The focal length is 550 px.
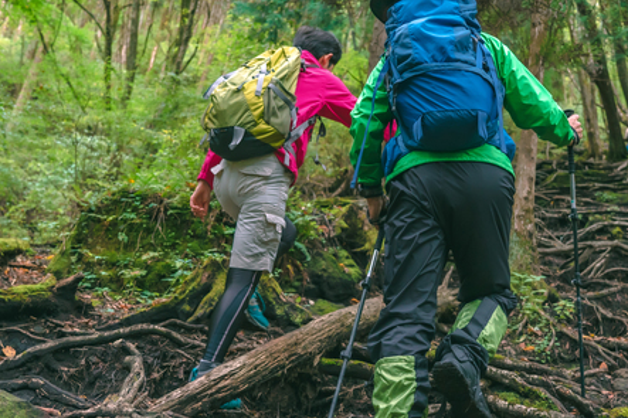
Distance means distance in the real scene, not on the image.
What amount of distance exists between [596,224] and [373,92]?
6620 millimetres

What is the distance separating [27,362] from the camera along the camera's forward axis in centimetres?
338

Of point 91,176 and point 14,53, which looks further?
point 14,53

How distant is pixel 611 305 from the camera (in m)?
5.57

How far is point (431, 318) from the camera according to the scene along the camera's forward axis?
8.39 ft

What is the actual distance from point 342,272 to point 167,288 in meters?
1.68

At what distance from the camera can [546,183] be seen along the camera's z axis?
38.8ft

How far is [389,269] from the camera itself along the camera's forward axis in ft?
8.91

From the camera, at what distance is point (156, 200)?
597 centimetres

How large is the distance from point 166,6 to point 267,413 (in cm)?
2078

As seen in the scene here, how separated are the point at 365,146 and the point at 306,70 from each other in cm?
88

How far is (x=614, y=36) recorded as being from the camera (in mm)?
10691

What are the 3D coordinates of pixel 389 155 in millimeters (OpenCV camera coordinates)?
(401, -286, 2907)

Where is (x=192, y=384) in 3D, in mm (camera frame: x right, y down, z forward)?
(-598, 868, 2777)

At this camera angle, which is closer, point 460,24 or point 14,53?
point 460,24

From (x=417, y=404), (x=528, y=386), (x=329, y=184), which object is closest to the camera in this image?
(x=417, y=404)

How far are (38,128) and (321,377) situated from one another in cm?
1083

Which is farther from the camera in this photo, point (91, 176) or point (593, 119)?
point (593, 119)

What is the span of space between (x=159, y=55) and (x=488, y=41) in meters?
21.1

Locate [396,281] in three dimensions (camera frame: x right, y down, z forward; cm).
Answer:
(40, 35, 263)

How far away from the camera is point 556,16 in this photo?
20.1 ft

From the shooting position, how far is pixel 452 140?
256cm

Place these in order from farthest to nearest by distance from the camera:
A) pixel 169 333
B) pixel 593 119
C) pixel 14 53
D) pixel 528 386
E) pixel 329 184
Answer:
pixel 14 53 → pixel 593 119 → pixel 329 184 → pixel 169 333 → pixel 528 386
